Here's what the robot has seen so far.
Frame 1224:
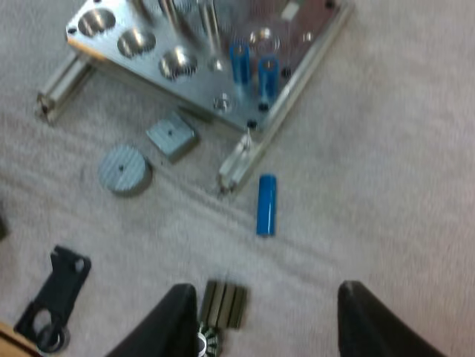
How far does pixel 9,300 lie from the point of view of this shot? About 45.9 cm
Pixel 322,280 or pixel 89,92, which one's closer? Pixel 322,280
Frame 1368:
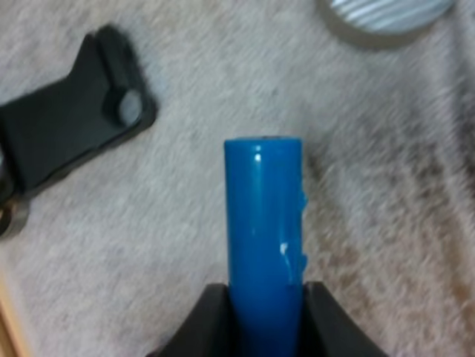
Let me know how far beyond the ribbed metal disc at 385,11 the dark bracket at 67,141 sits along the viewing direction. About 3.4 cm
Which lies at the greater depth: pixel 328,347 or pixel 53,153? Pixel 53,153
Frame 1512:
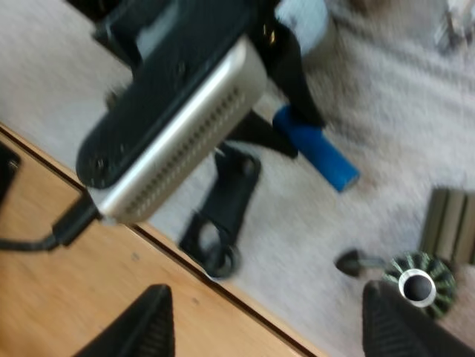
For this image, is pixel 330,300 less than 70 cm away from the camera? Yes
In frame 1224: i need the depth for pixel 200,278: About 45.8 cm
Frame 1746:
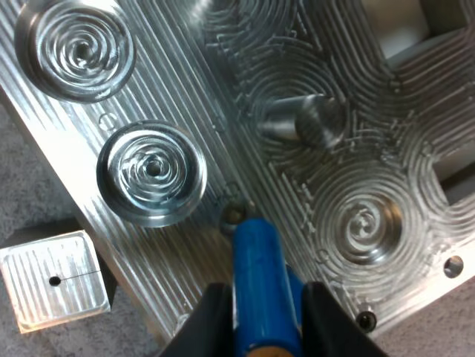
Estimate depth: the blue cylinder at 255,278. About 11.9 cm
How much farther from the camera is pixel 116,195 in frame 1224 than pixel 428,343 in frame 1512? 40.9 cm
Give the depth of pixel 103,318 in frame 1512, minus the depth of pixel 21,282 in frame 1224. -7.0 cm
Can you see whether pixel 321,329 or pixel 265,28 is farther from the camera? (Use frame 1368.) Pixel 265,28
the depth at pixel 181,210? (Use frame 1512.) About 37.9 cm
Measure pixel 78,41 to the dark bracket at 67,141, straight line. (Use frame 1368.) About 4.3 cm
